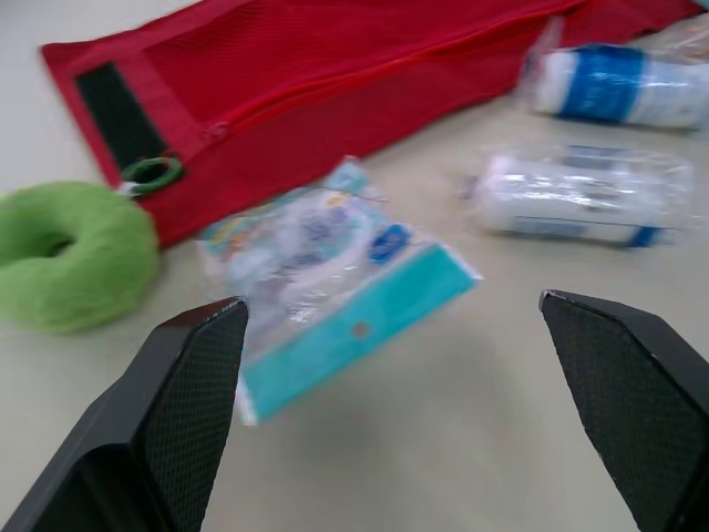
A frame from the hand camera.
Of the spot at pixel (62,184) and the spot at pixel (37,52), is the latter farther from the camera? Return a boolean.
true

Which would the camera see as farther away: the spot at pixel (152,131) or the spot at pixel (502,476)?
Farther: the spot at pixel (152,131)

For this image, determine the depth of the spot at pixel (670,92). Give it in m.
0.202 m.

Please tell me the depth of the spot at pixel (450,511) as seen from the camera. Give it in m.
It's roughly 0.112 m from the lens.

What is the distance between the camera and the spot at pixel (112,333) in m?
Approximately 0.139 m.

